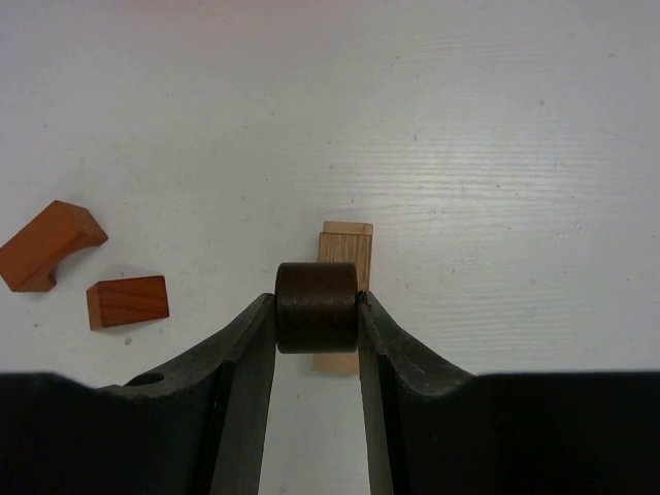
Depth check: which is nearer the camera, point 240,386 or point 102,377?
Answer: Point 240,386
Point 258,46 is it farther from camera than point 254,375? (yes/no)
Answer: Yes
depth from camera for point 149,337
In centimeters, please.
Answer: Approx. 27.7 cm
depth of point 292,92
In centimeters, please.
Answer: Approx. 28.7 cm
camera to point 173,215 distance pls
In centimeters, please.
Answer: Approx. 28.5 cm
